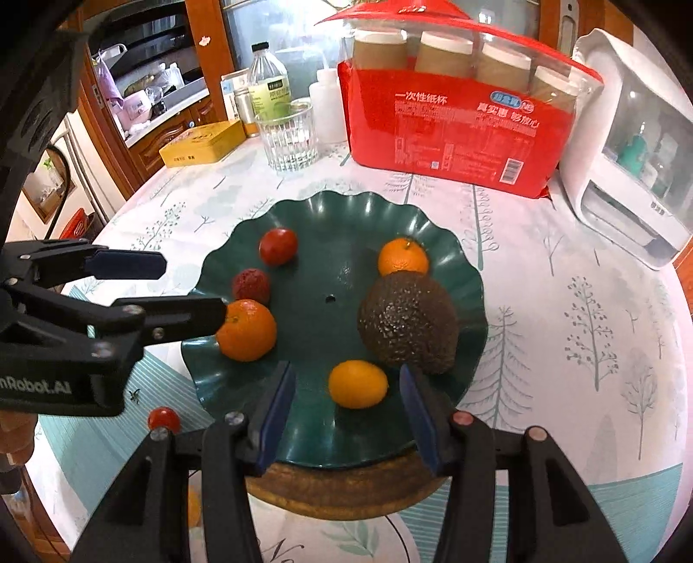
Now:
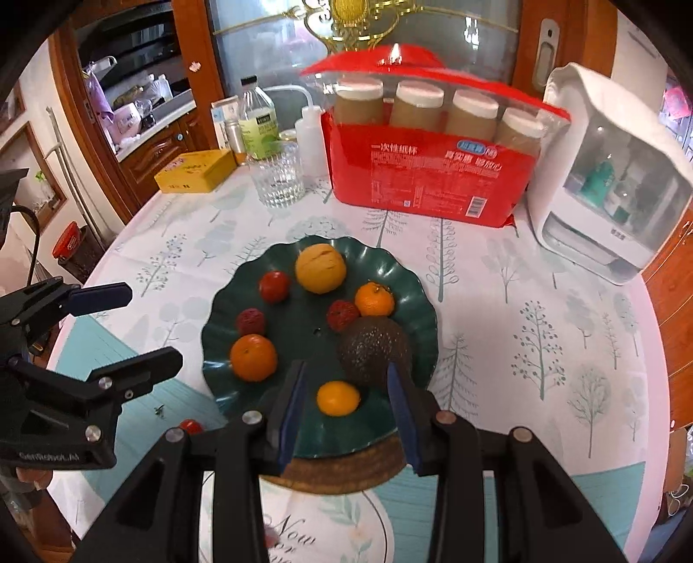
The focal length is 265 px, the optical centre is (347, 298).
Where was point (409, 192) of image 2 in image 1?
[438, 150]
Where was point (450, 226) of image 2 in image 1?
[483, 193]
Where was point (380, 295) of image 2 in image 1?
[411, 252]
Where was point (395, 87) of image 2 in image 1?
[419, 34]
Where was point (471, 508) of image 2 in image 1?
on the gripper
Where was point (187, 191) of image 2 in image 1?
[192, 163]
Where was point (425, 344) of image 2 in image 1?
[474, 313]
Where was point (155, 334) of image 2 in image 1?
hidden
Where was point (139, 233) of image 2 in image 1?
[138, 205]
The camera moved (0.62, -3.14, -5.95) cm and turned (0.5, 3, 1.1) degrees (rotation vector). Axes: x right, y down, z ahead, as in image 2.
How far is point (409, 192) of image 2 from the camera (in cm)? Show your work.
Match in image 1: (438, 150)
Lens distortion: too large to triangulate
Depth ≈ 33.5 cm
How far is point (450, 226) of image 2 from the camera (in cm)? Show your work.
Match in image 1: (483, 193)
Lens distortion: too large to triangulate
Depth ≈ 35.9 cm
